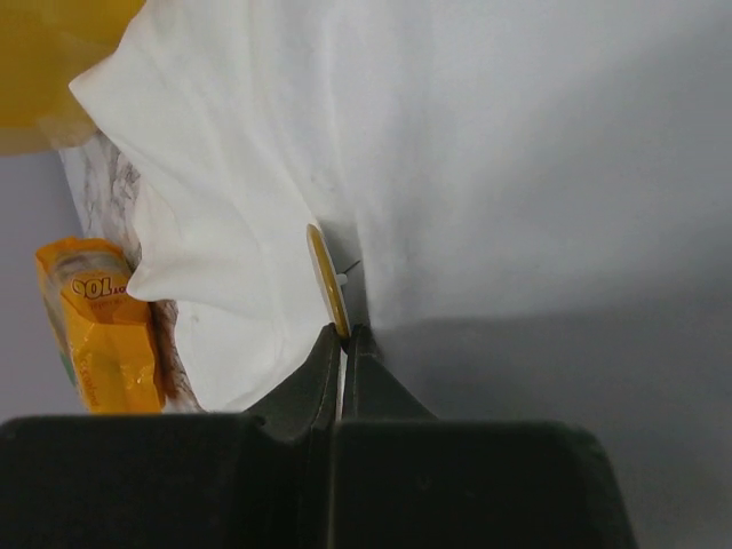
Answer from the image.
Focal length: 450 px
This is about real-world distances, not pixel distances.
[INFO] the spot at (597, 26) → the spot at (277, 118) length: 0.104 m.
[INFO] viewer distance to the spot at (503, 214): 0.102 m.
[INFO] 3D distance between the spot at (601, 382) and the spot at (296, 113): 0.117 m.
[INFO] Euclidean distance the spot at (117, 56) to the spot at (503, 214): 0.186 m.
